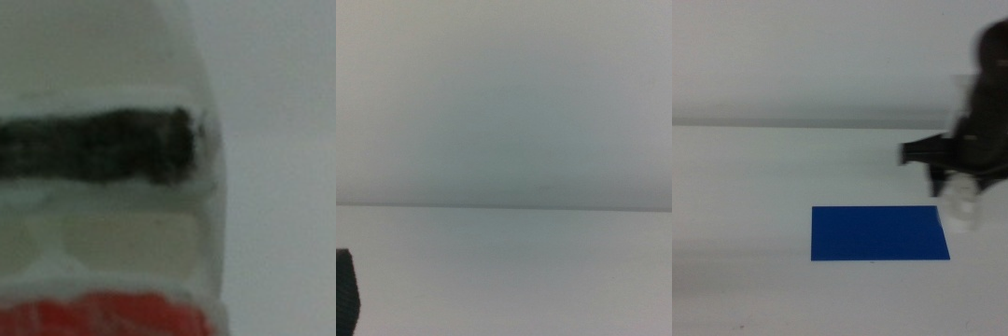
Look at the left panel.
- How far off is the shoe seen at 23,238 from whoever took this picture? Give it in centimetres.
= 9.6
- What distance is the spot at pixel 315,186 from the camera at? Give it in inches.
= 8.5
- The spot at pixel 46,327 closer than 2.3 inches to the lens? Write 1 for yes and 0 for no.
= 0
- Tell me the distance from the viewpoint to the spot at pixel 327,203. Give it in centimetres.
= 21.7
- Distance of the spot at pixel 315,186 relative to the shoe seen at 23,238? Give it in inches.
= 5.1
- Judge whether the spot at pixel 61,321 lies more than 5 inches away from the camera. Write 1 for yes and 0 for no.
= 0
